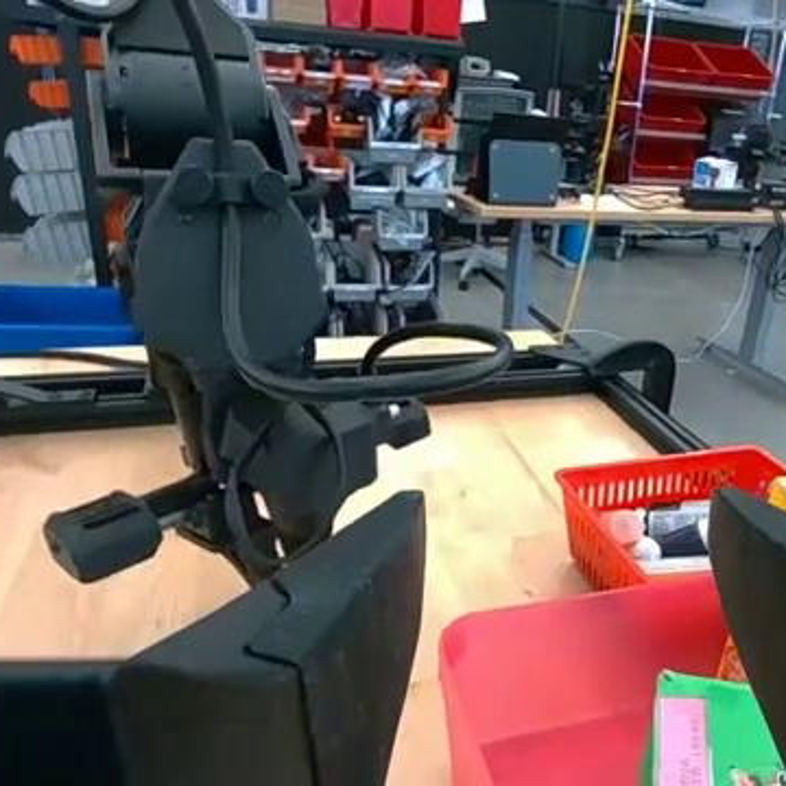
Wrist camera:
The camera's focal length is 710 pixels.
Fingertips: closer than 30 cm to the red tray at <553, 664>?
Yes.
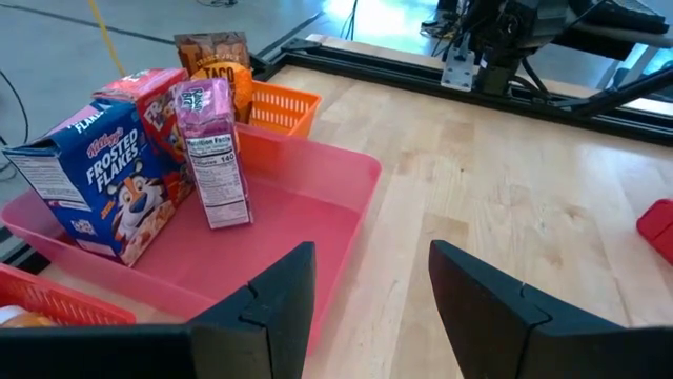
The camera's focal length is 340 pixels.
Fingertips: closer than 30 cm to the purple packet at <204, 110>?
Yes.
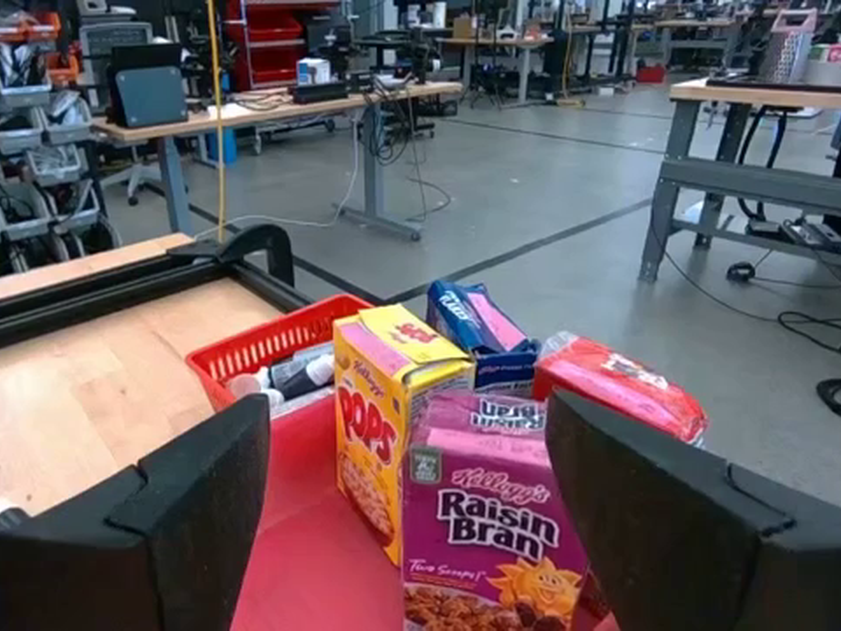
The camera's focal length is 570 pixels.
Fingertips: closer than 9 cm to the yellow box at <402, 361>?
No.
